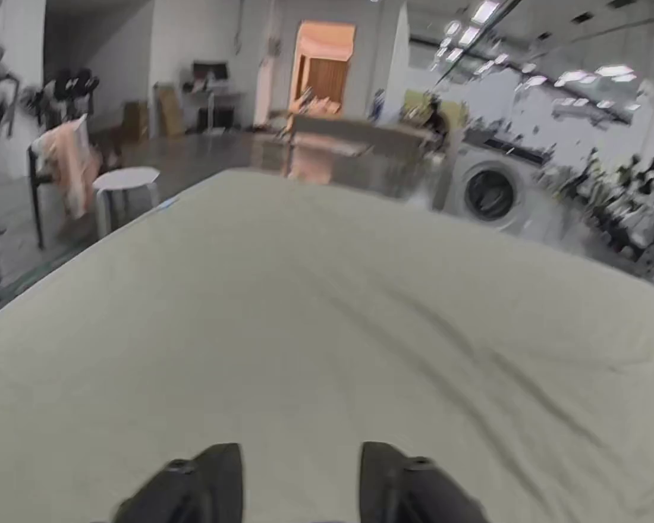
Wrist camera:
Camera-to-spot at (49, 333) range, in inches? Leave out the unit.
13.0

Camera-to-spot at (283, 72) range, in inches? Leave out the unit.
251.8

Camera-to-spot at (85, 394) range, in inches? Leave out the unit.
10.7

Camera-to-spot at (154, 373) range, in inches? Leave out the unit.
12.7

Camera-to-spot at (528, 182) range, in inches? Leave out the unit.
77.2

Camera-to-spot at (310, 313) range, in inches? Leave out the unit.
18.4

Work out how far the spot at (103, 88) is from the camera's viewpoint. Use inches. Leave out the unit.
175.4

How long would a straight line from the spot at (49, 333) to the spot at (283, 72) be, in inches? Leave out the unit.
288.6

